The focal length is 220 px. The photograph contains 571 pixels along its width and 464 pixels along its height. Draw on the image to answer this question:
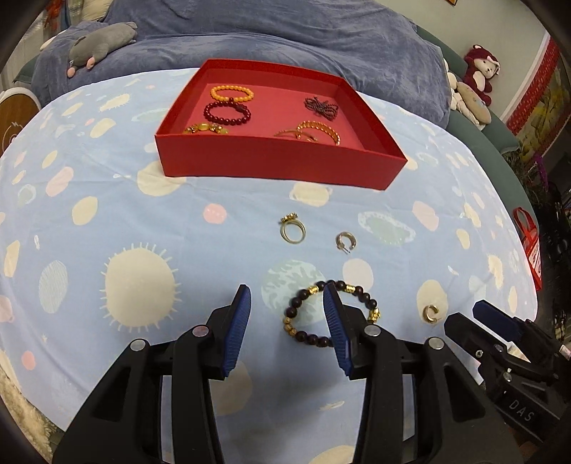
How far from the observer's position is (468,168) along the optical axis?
0.39 m

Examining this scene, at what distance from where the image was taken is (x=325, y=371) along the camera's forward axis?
0.414 ft

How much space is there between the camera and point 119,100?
0.796ft

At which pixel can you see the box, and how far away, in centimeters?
(278, 164), 18.8 centimeters

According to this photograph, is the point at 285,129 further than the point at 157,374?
Yes

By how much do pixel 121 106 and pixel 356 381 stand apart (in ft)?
1.48

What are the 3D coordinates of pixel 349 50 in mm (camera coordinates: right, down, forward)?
(347, -990, 854)

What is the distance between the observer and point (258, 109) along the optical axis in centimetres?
27.4

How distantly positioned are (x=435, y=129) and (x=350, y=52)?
80.4 centimetres

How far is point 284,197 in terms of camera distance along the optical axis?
197 mm

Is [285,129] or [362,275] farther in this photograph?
[285,129]

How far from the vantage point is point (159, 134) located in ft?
0.48

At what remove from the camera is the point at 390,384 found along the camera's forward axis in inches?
1.91

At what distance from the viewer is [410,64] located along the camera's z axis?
0.82 m

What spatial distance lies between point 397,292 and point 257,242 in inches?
5.01

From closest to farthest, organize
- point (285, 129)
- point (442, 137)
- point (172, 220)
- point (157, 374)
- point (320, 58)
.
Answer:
point (157, 374) → point (172, 220) → point (285, 129) → point (442, 137) → point (320, 58)

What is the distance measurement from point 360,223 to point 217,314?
0.16m

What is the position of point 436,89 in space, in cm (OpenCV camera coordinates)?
(88.0, -83.0, 85.0)
